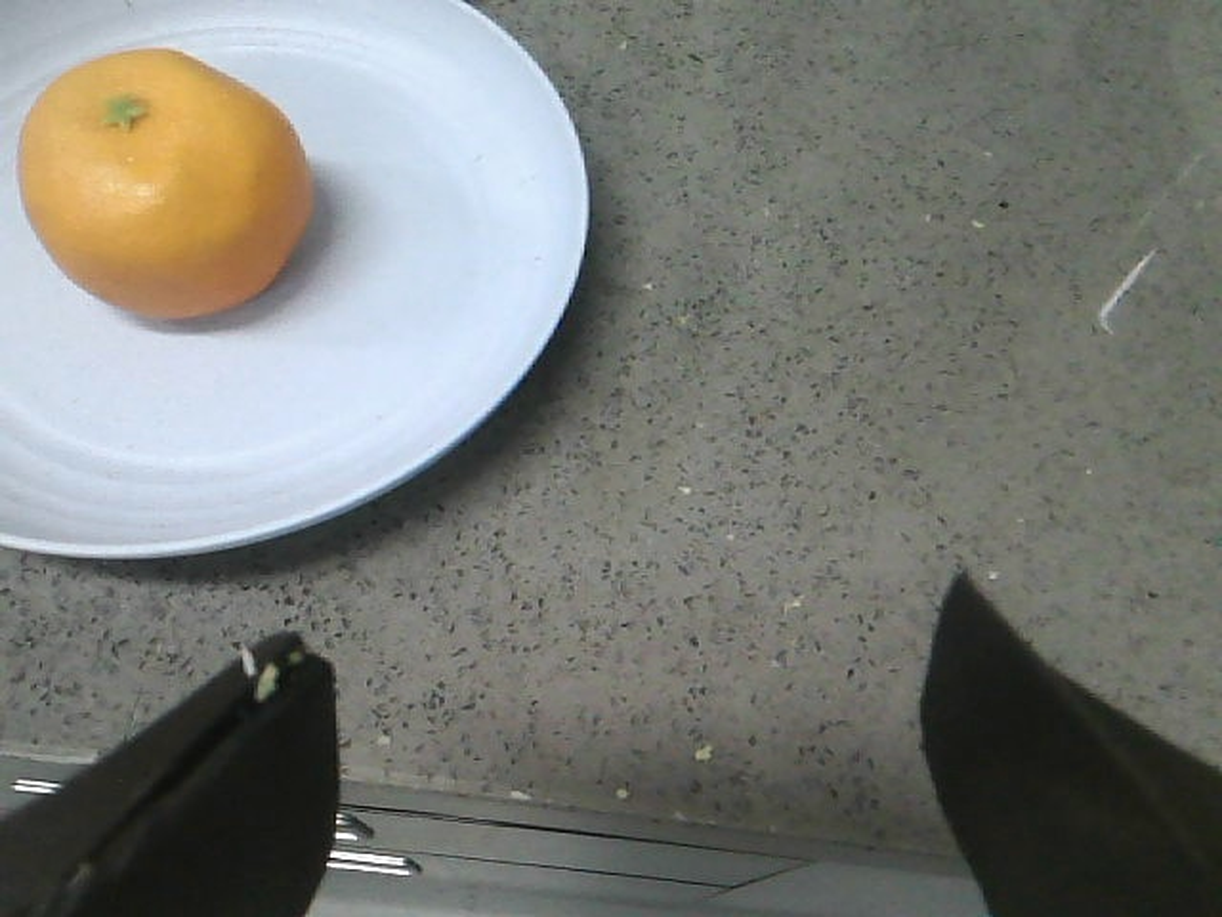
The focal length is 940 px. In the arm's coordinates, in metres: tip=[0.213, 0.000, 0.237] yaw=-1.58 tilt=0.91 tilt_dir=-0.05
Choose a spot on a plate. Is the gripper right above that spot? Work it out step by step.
Plate: at (243, 425)
Spot straight below the gripper: (601, 848)
Offset right in the picture ~ -0.102 m
Offset up in the picture ~ 0.112 m
Picture right, in the arm's axes = (cos(yaw), sin(yaw)) = (cos(-1.58), sin(-1.58)) = (-0.009, -1.000)
Picture up, in the arm's axes = (-sin(yaw), cos(yaw)) = (1.000, -0.009)
Move = offset right * picture right + offset up * picture up = -0.102 * (-0.009, -1.000) + 0.112 * (1.000, -0.009) = (0.113, 0.101) m
Goal = tip + move = (0.213, 0.000) + (0.113, 0.101) = (0.326, 0.101) m
Distance to move = sqrt(0.113**2 + 0.101**2) = 0.152 m
Lined up (within 0.02 m)? 0.152 >= 0.02, so no
